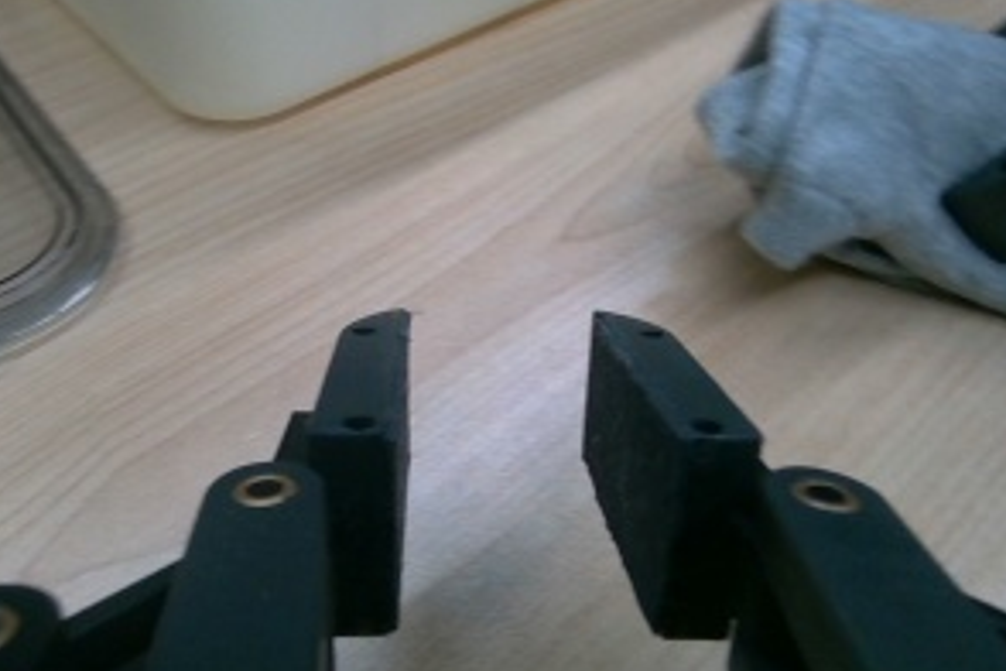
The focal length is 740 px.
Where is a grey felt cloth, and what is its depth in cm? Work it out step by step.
Pixel: (874, 100)
Endpoints: (901, 276), (955, 28)
Apparent size = √((955 − 901)² + (276 − 28)²) = 254 px
True size ≈ 5.0 cm
Distance = focal length × true size ÷ apparent size = 740 × 5.0 ÷ 254 = 14.6 cm
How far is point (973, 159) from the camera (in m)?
0.145
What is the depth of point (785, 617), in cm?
6.3
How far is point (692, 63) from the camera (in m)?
0.223
